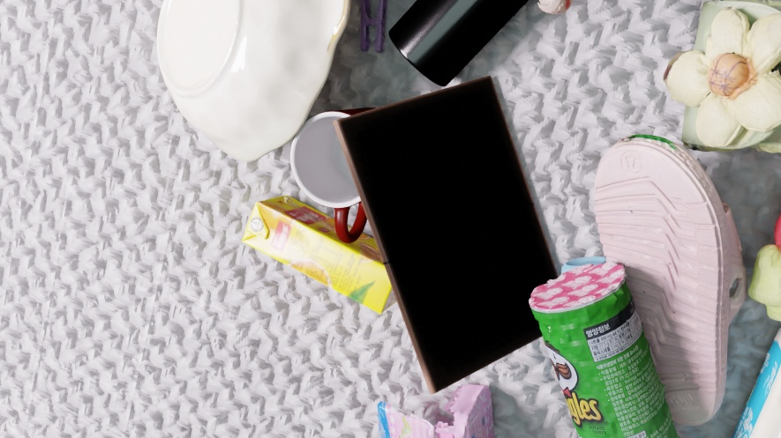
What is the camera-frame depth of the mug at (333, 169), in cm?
64.6
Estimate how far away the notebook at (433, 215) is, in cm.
61.7
